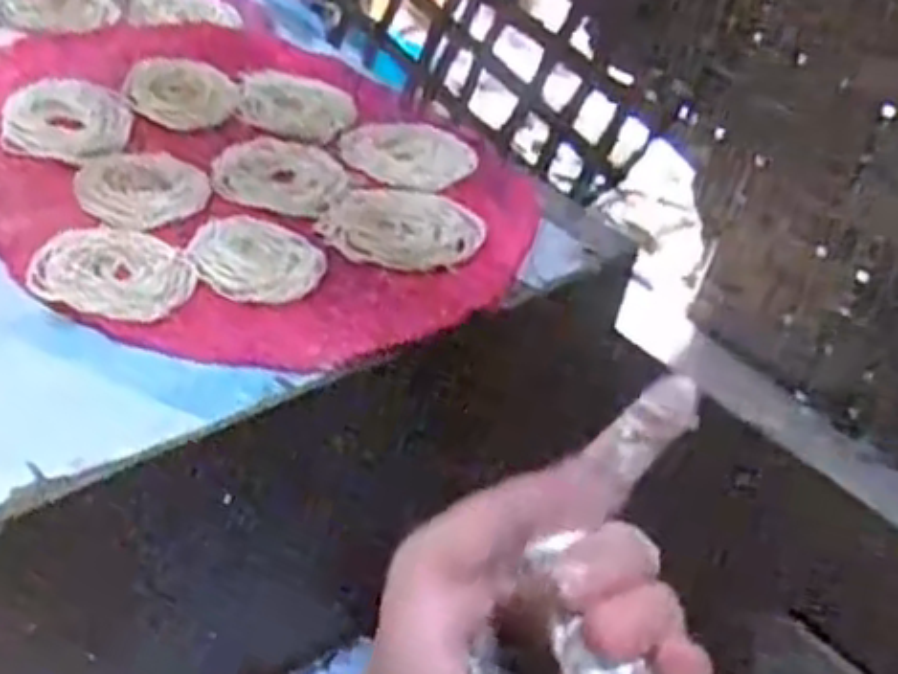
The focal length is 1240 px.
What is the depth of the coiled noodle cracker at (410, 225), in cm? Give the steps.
Edges: (318, 219), (484, 241)
Physical size ~ 9.5 cm
Size in pixels = sqrt((484 - 318)**2 + (241 - 219)**2) = 167 px
Distance from the camera = focal length * physical size / size in pixels = 1240 * 9.5 / 167 = 70.5 cm
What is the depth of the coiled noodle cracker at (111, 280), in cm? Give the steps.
Edges: (33, 256), (194, 291)
Physical size ~ 8.6 cm
Size in pixels = sqrt((194 - 33)**2 + (291 - 256)**2) = 165 px
Distance from the camera = focal length * physical size / size in pixels = 1240 * 8.6 / 165 = 64.6 cm
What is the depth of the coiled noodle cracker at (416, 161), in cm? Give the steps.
Edges: (336, 144), (478, 164)
Physical size ~ 8.9 cm
Size in pixels = sqrt((478 - 336)**2 + (164 - 144)**2) = 143 px
Distance from the camera = focal length * physical size / size in pixels = 1240 * 8.9 / 143 = 77.2 cm
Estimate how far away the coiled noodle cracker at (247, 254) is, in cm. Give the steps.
Edges: (190, 240), (317, 286)
Physical size ~ 7.2 cm
Size in pixels = sqrt((317 - 190)**2 + (286 - 240)**2) = 135 px
Distance from the camera = focal length * physical size / size in pixels = 1240 * 7.2 / 135 = 66.1 cm
